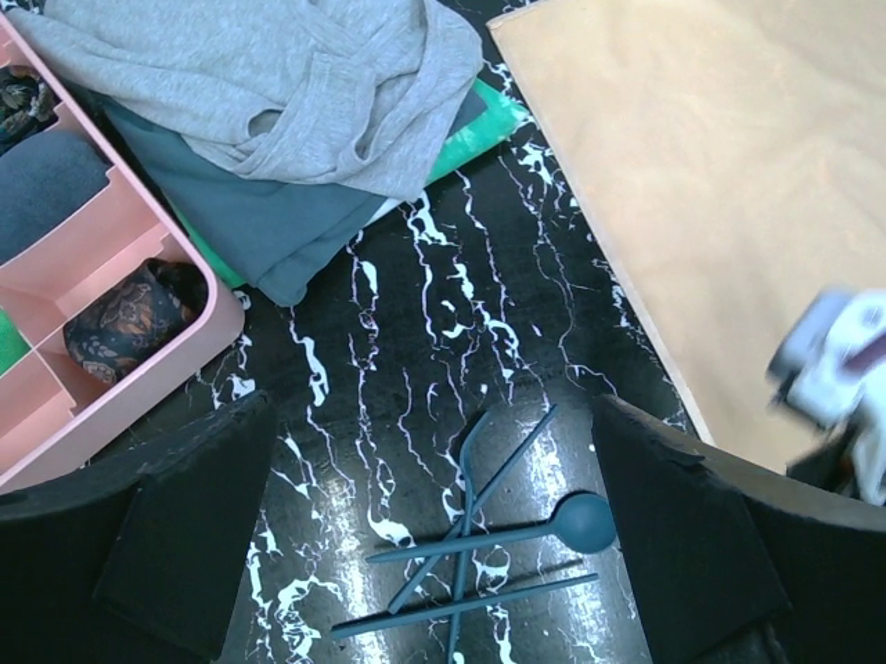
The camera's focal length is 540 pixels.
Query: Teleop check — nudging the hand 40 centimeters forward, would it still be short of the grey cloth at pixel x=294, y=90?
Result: no
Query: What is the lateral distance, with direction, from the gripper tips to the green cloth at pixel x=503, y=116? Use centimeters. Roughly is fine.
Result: right 4 centimeters
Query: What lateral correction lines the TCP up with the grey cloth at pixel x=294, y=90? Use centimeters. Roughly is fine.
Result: left 11 centimeters
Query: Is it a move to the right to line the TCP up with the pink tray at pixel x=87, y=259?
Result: no
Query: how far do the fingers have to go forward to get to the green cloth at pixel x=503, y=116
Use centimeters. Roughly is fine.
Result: 31 centimeters
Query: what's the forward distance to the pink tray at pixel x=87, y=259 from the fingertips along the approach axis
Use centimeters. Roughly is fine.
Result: 21 centimeters
